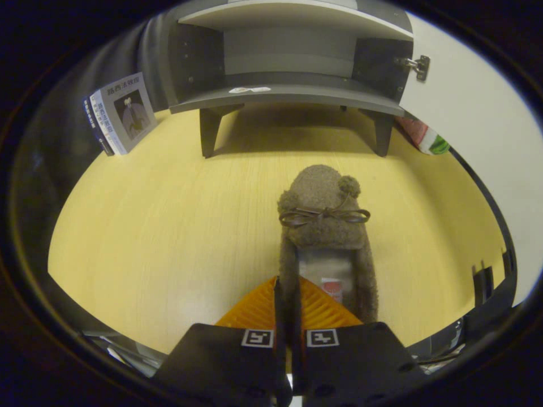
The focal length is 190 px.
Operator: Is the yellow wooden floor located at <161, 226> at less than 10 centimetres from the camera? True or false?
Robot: False.
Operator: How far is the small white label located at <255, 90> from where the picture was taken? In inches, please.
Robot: 8.6 inches.
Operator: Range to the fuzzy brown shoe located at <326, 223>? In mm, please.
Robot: 137 millimetres.
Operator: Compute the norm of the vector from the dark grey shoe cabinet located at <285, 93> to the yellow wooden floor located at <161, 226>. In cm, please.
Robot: 26.9 centimetres.
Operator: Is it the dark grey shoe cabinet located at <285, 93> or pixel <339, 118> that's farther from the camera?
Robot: Pixel <339, 118>.
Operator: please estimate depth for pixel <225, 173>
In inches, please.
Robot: 11.0 inches.
